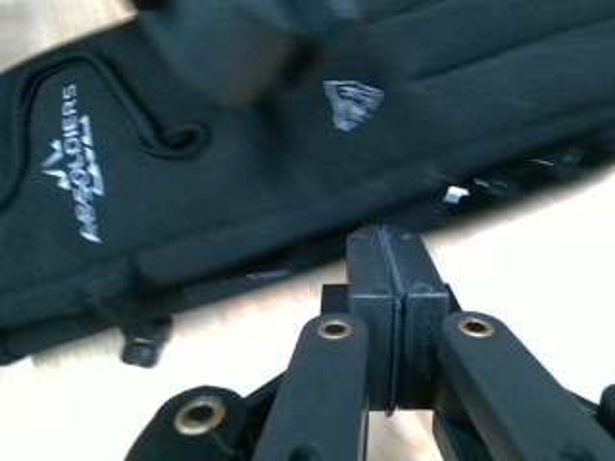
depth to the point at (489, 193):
12.0 centimeters
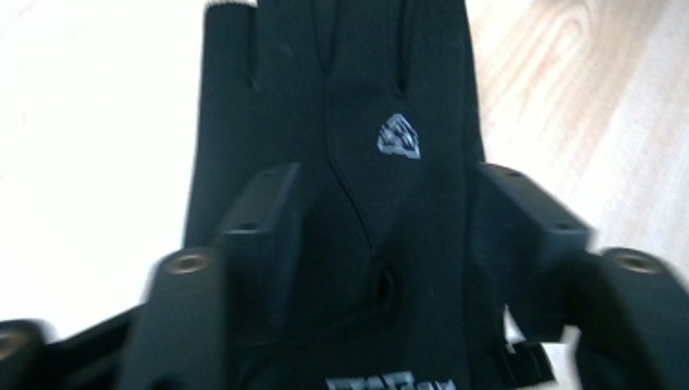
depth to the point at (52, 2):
17.2 centimeters
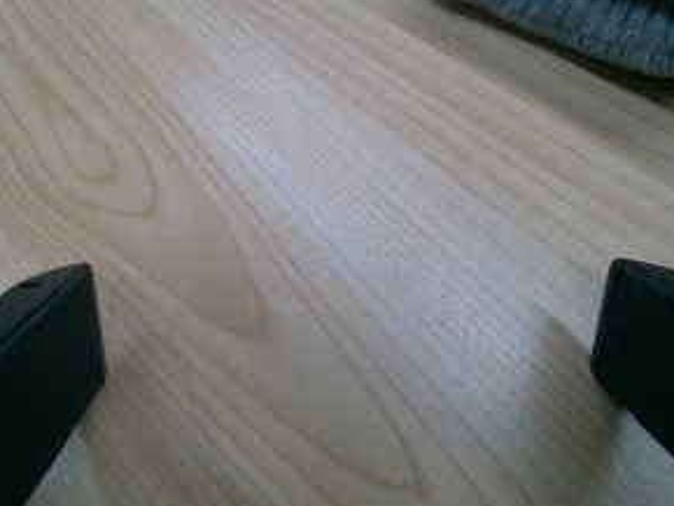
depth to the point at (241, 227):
10.9 centimeters
